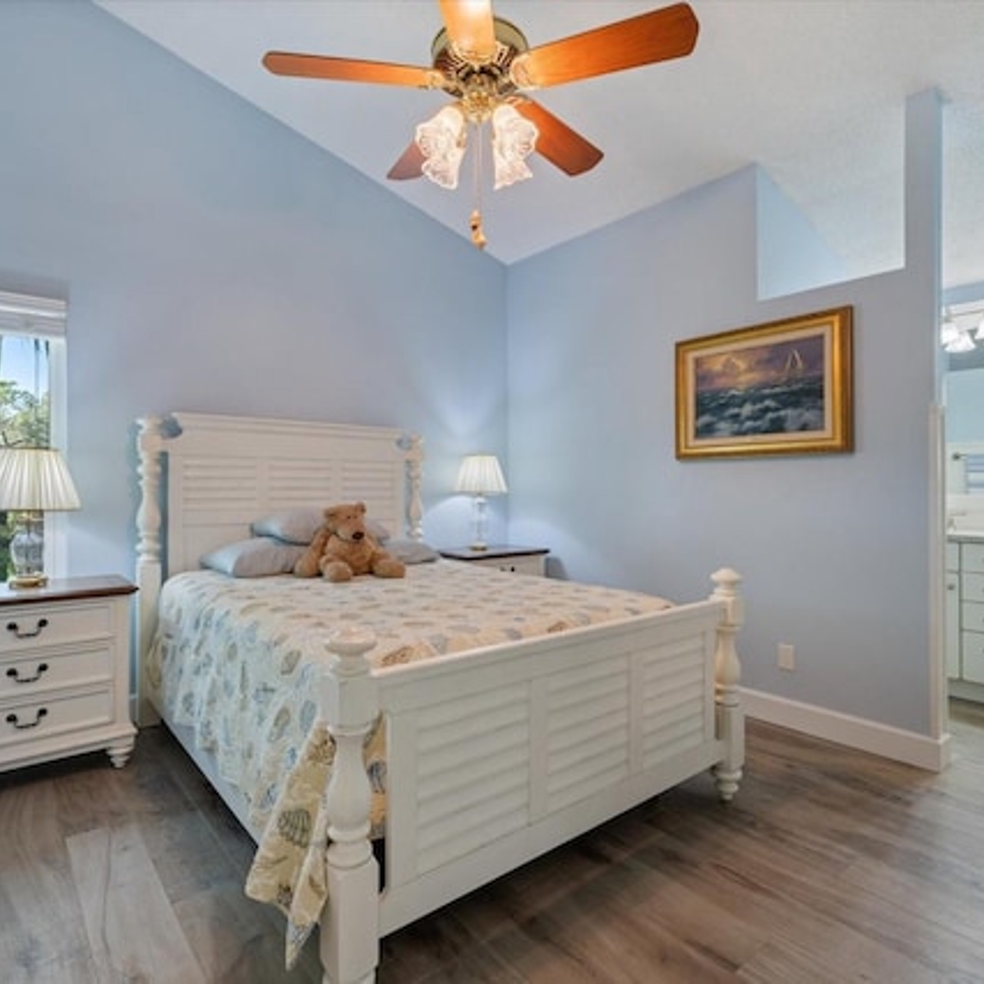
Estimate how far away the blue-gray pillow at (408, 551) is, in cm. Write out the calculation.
Edges: (383, 546), (438, 556)
True size ≈ 29.1 cm
Apparent size = √((438 − 383)² + (556 − 546)²) = 56 px
Focal length ≈ 640 px
Distance = focal length × true size ÷ apparent size = 640 × 29.1 ÷ 56 = 332.6 cm
